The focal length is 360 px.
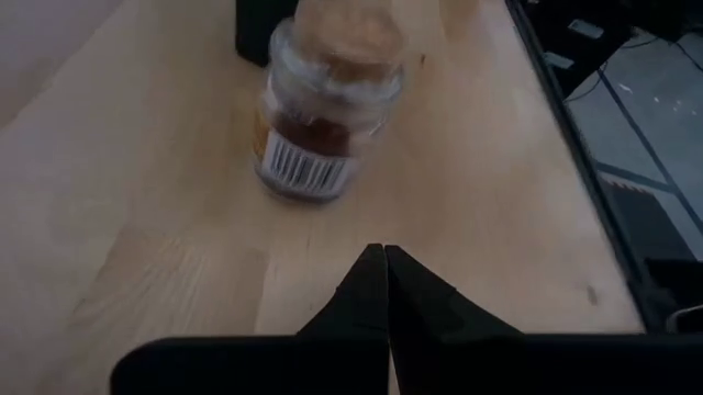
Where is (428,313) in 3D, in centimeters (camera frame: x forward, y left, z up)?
(6.6, -1.4, -2.1)

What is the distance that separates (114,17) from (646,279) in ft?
0.85

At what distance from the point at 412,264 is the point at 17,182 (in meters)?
0.11

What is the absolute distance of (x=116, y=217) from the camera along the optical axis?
0.10m

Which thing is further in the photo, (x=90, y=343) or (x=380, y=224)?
(x=380, y=224)

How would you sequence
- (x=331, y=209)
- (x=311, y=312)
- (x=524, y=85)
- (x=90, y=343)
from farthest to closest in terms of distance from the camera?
(x=524, y=85), (x=331, y=209), (x=311, y=312), (x=90, y=343)

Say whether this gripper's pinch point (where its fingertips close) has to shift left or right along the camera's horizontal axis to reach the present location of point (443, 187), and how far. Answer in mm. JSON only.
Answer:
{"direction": "right", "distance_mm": 29}

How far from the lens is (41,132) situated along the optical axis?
11.0 centimetres

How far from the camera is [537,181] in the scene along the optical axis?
18.1 centimetres

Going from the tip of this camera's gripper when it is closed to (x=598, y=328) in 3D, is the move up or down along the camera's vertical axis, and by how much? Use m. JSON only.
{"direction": "down", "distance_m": 0.031}

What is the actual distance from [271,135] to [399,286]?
0.06 metres

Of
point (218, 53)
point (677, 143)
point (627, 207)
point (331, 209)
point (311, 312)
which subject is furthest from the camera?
point (677, 143)

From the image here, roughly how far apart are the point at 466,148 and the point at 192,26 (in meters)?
0.14

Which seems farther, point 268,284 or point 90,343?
point 268,284

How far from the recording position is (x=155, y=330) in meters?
0.09

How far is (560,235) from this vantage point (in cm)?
16.2

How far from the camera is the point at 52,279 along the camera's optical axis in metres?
0.09

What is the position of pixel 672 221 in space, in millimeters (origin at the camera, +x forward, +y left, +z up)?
(1681, -1521, -97)

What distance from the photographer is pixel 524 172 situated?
0.592 ft

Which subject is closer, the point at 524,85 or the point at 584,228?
the point at 584,228

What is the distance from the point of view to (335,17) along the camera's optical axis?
0.10m

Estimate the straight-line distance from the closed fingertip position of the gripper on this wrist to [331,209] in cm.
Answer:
3.1

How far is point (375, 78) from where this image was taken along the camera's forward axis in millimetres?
93

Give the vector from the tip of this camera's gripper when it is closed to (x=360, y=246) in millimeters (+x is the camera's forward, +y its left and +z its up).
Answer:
(15, 8, 3)

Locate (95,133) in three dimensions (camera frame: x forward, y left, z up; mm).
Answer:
(116, 85, 22)

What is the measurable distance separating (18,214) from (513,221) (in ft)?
0.57
